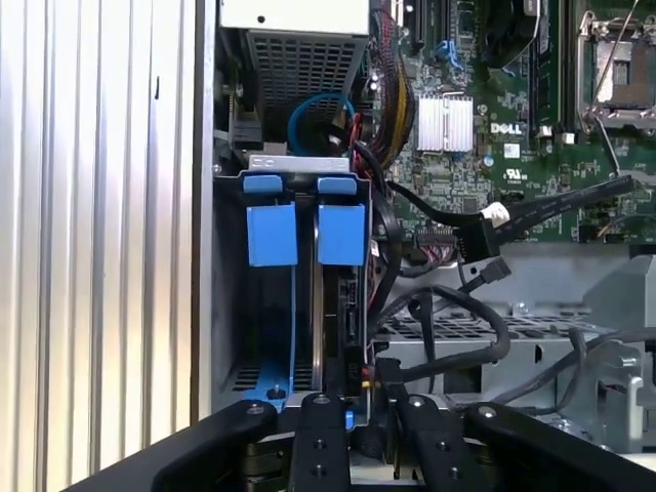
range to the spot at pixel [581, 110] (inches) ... 13.0
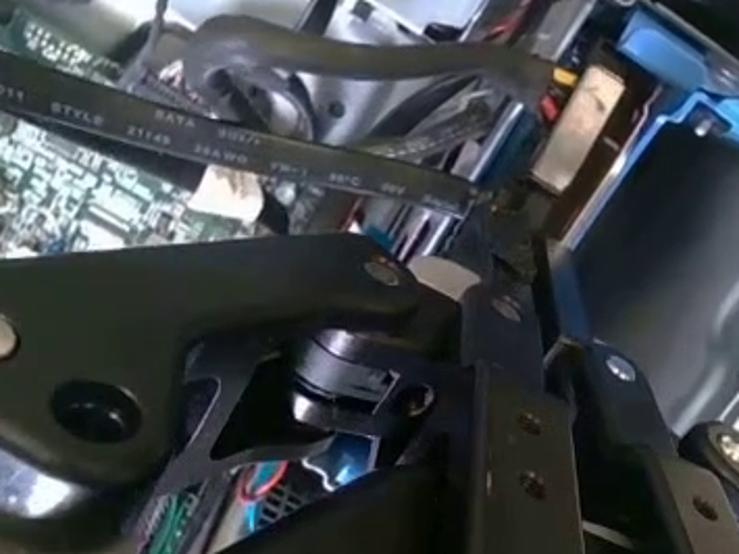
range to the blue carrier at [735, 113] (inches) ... 6.4
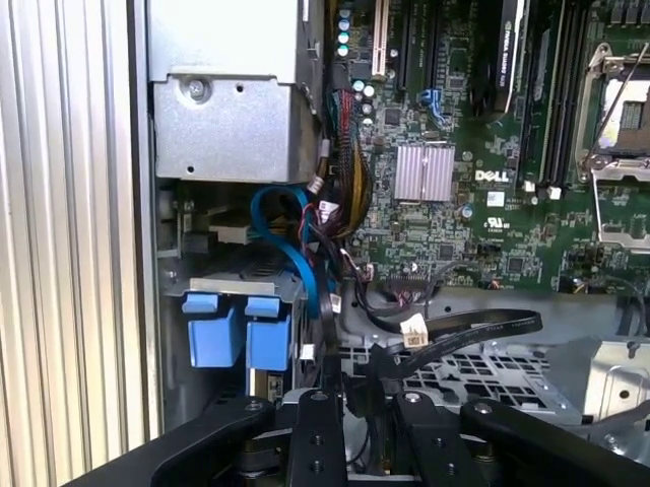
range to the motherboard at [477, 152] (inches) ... 12.3
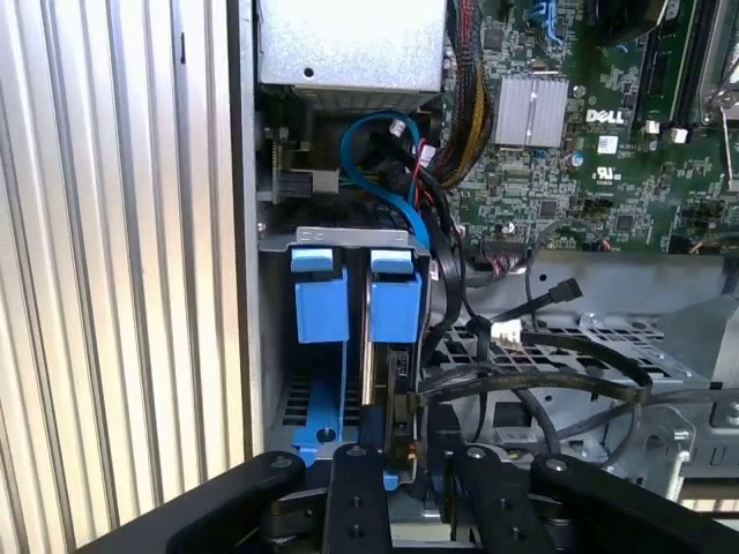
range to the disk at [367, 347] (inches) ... 7.9
